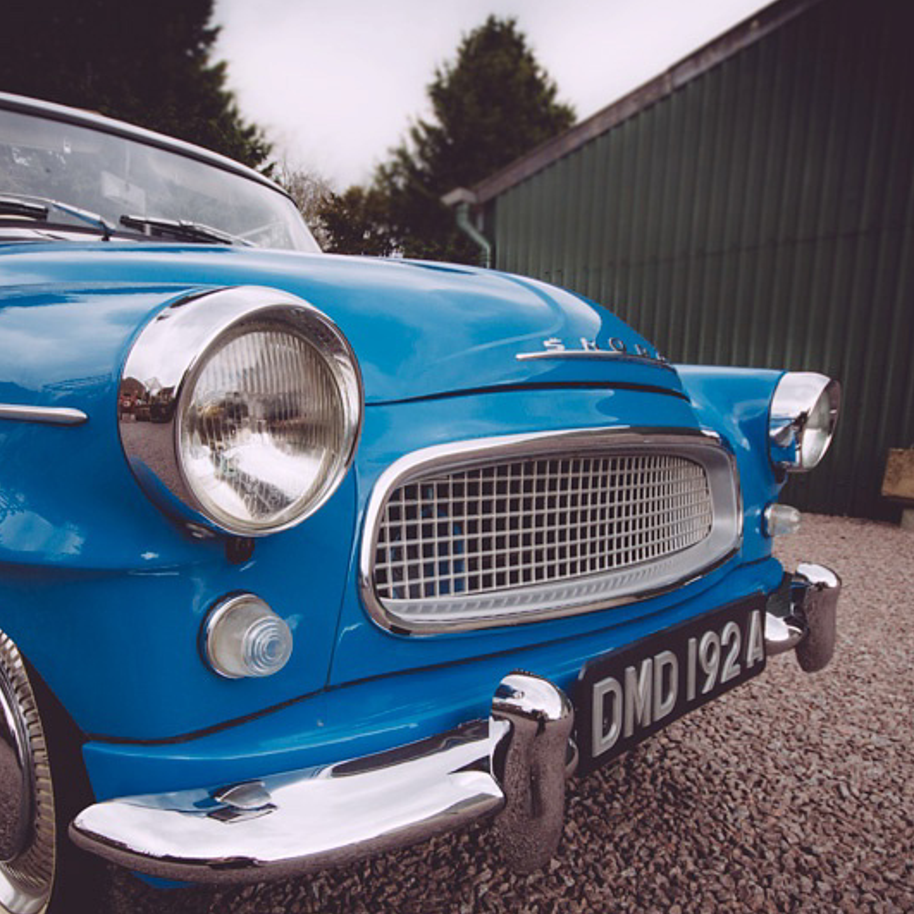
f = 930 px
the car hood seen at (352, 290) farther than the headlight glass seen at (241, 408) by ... 9.2 inches
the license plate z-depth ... 47.3 inches
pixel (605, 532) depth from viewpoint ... 50.5 inches
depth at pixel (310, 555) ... 37.8 inches
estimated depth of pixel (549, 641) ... 46.1 inches
